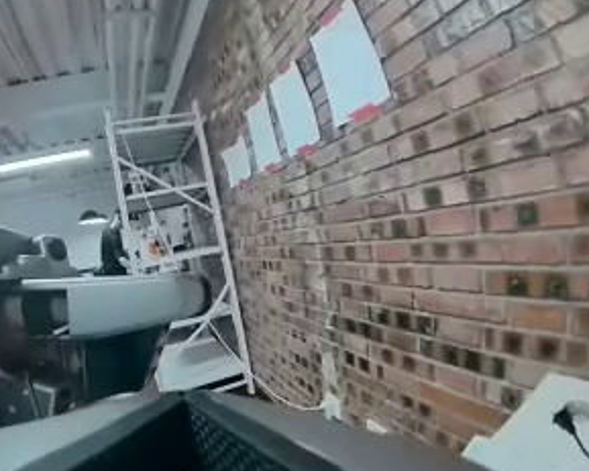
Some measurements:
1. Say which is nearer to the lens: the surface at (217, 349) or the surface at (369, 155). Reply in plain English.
Of the surface at (217, 349) and the surface at (369, 155), the lower depth value goes to the surface at (369, 155).
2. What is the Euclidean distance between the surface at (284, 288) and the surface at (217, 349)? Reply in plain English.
The distance separating the surface at (284, 288) and the surface at (217, 349) is roughly 119.2 cm.
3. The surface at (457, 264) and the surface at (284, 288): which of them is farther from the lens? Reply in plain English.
Checking the surface at (457, 264) against the surface at (284, 288), the farther from the camera turns out to be the surface at (284, 288).
